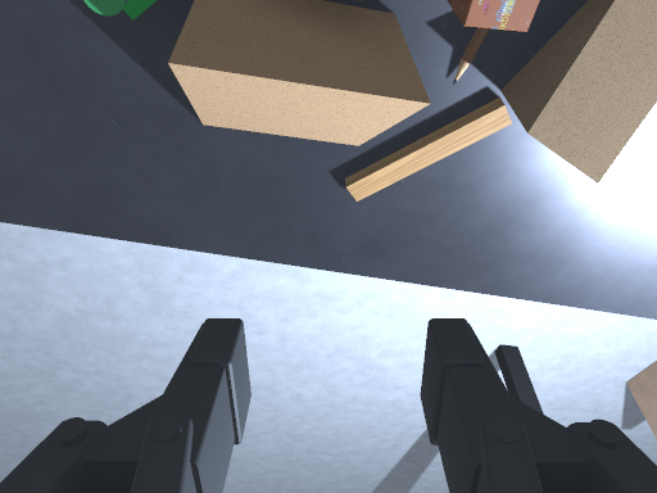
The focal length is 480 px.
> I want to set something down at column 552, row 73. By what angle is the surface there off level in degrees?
90
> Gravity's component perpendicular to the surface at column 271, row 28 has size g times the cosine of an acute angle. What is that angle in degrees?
90
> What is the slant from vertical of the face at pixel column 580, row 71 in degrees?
66
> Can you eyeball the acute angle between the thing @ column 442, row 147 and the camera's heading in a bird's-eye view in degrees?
61
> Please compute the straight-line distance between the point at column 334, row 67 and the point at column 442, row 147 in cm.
19
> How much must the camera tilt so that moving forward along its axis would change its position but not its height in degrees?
45
